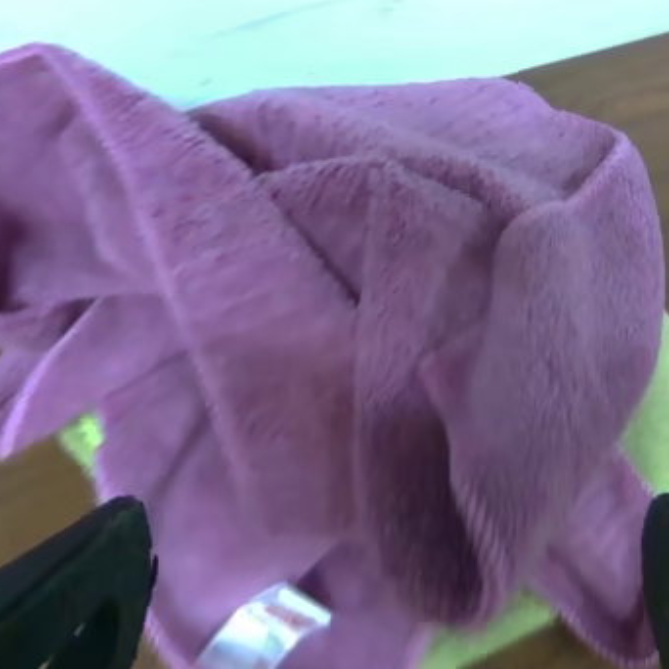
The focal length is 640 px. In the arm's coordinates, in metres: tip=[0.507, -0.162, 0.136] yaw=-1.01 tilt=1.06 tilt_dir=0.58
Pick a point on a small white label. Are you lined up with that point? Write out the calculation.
Small white label: pixel (282, 617)
Where the gripper would land if lowered straight down: (402, 654)
Gap right in the image ~ -0.035 m
Gap up in the image ~ 0.010 m
Image right, in the arm's axes = (cos(yaw), sin(yaw)) = (cos(-1.01), sin(-1.01)) = (0.532, -0.847)
Image up, in the arm's axes = (-sin(yaw), cos(yaw)) = (0.847, 0.532)
Move = gap right * image right + gap up * image up = -0.035 * (0.532, -0.847) + 0.010 * (0.847, 0.532) = (-0.010, 0.035) m
Target = tip + move = (0.507, -0.162) + (-0.010, 0.035) = (0.497, -0.127) m
Length of the move = sqrt((-0.010)**2 + 0.035**2) = 0.036 m
Lined up (within 0.02 m)? 0.036 >= 0.02, so no
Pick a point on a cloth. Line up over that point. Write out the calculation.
Cloth: pixel (329, 276)
Where the gripper would land if lowered straight down: (402, 654)
Gap right in the image ~ -0.017 m
Gap up in the image ~ 0.082 m
Image right, in the arm's axes = (cos(yaw), sin(yaw)) = (cos(-1.01), sin(-1.01)) = (0.532, -0.847)
Image up, in the arm's axes = (-sin(yaw), cos(yaw)) = (0.847, 0.532)
Move = gap right * image right + gap up * image up = -0.017 * (0.532, -0.847) + 0.082 * (0.847, 0.532) = (0.060, 0.058) m
Target = tip + move = (0.507, -0.162) + (0.060, 0.058) = (0.567, -0.104) m
Length of the move = sqrt(0.060**2 + 0.058**2) = 0.083 m
Lined up to begin with (within 0.02 m)? 0.083 >= 0.02, so no
